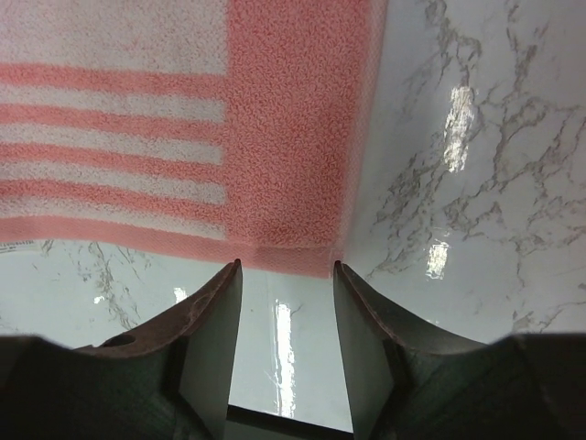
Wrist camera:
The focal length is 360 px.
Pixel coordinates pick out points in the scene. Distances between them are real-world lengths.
> Please estimate how far the spot at pixel 122,56 lies from the spot at pixel 210,26.
Roughly 4 centimeters.
> Tell me the distance from the viewpoint to the spot at pixel 122,56.
Roughly 15 centimeters.
> From the camera, how far is the spot at pixel 554,82?
Roughly 11 centimeters.
> Compared with the spot at pixel 34,332, is the spot at pixel 19,185 farther from the camera? (yes/no)
No.
> Is the distance from the camera to the spot at pixel 171,154 smaller than the distance from the camera to the spot at pixel 392,421? (yes/no)
No.
